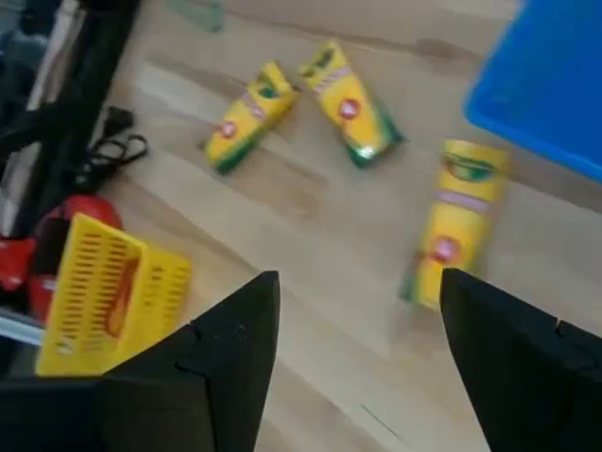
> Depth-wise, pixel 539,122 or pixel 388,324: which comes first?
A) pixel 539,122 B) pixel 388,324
A
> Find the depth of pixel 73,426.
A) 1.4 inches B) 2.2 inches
A
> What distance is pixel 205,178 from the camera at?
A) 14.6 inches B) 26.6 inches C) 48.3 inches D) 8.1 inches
A
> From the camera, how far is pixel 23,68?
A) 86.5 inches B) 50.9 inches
A
